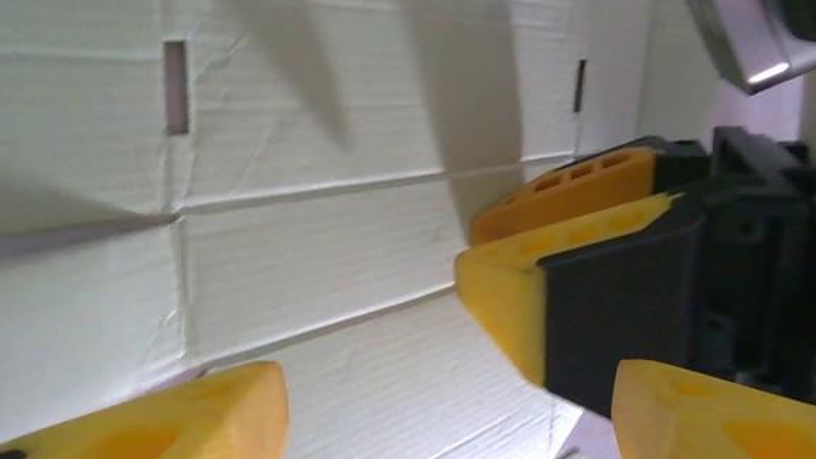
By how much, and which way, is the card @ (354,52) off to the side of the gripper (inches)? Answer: 1 in left to line up with the card @ (354,52).
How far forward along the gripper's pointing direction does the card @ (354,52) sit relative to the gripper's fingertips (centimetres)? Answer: 8 cm or so.
